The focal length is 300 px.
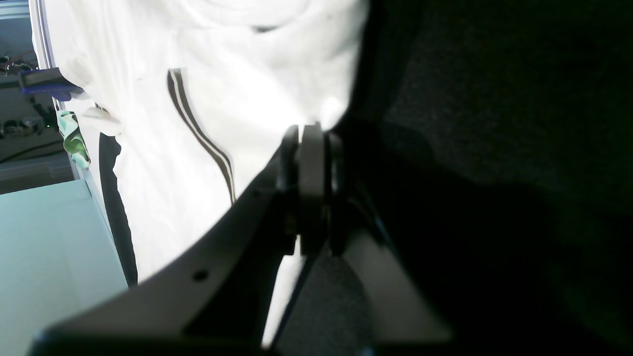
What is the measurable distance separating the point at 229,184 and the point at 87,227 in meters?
0.668

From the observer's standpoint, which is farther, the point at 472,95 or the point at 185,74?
the point at 185,74

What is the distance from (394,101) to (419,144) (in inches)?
0.63

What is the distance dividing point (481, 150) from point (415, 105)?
0.023 meters

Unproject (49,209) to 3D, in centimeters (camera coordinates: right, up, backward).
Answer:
(-58.7, -6.8, -65.9)

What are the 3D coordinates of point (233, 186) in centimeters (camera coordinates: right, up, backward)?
(-4.5, -0.5, -16.4)

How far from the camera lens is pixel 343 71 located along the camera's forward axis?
3.93 inches

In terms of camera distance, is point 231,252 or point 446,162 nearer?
point 231,252

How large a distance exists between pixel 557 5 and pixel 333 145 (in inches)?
2.52

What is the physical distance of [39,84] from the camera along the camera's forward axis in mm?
295

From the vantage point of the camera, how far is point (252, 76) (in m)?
0.129

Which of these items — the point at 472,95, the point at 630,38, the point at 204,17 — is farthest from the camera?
the point at 204,17

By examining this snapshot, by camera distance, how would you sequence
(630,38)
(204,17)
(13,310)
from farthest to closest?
(13,310), (204,17), (630,38)

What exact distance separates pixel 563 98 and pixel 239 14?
0.400ft

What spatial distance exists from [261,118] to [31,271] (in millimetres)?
728

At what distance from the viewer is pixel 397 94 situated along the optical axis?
0.311ft

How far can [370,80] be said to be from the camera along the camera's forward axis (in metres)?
0.098

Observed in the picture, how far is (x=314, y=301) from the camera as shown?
158 mm

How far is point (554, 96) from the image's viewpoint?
0.066 m

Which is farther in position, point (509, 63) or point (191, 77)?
point (191, 77)

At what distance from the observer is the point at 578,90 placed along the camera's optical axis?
0.062m

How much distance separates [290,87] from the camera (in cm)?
11.7

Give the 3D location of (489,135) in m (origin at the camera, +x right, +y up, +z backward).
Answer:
(0.045, 0.011, -0.078)
